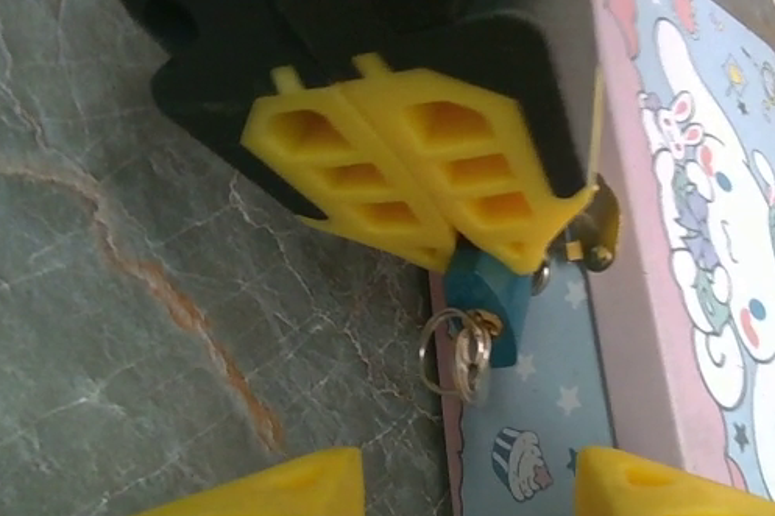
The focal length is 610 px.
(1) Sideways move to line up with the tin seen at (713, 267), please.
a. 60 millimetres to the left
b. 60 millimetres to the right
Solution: b.
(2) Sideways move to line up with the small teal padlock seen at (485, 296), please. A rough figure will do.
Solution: 3 millimetres to the right
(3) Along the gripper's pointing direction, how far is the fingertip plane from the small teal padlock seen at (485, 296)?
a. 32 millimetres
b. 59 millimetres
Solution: a.
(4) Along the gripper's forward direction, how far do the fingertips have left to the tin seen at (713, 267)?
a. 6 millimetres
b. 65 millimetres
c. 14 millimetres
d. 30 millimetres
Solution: b.
